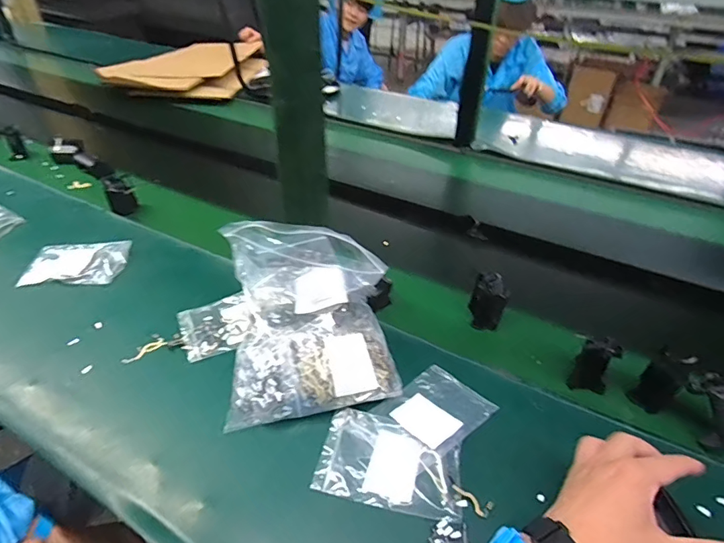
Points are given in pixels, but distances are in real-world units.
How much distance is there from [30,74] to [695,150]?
2.535 m

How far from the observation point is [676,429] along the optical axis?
0.518 meters

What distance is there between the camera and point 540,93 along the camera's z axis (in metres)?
1.804

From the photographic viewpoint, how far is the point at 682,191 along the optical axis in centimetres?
90.8

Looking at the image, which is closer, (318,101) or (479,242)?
(318,101)

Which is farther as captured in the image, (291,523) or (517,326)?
(517,326)

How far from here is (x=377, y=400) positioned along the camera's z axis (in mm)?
534

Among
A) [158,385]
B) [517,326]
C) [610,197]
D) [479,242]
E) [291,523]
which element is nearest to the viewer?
[291,523]

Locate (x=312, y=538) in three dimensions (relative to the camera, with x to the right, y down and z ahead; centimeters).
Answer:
(-4.7, 25.4, 42.9)

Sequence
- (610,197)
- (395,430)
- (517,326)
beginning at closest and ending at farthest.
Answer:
(395,430) < (517,326) < (610,197)

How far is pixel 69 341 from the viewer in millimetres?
614

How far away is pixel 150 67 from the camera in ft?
5.109

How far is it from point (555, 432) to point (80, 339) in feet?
2.033

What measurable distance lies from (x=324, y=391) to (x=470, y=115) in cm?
83.3

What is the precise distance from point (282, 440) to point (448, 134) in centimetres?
93.1

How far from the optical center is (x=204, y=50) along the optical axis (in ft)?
5.273

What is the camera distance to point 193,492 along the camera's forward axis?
46.6 cm

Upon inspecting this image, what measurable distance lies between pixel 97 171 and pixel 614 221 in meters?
1.101

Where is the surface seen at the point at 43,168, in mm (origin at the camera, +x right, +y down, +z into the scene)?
(-720, -233, 1017)

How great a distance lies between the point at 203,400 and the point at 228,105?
3.313 feet

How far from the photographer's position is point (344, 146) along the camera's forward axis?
1.169m

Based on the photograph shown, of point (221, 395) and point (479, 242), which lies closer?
point (221, 395)

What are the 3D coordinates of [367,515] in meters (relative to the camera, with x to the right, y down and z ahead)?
(0.006, 0.241, 0.445)
